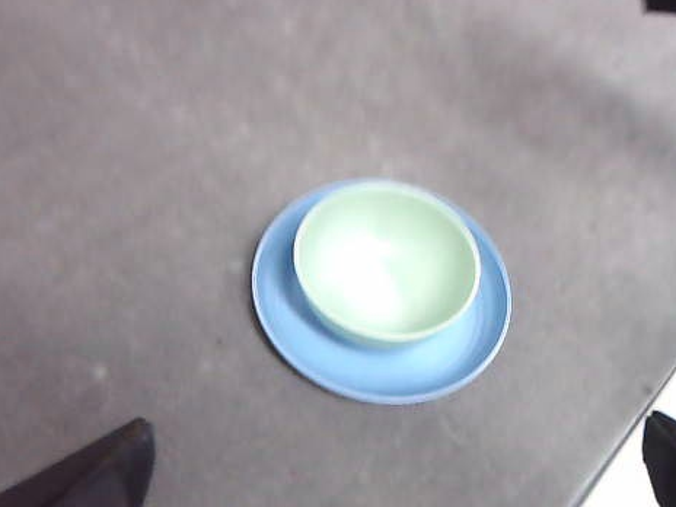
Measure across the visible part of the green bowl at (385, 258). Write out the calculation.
Physical span ≈ 13.2 cm
Opposite edges: (337, 189), (433, 332)
Span in pixels = sqrt((433 - 337)^2 + (332 - 189)^2) = 172 px
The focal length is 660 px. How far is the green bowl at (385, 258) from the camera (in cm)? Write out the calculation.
Distance from the camera = focal length * physical span / span in pixels = 660 * 13.2 / 172 = 50.7 cm
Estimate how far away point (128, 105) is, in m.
0.599
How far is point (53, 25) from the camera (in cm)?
64.1
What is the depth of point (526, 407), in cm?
49.3
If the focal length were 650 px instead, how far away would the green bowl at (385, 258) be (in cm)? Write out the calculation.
Distance from the camera = focal length * physical span / span in pixels = 650 * 13.2 / 172 = 49.9 cm
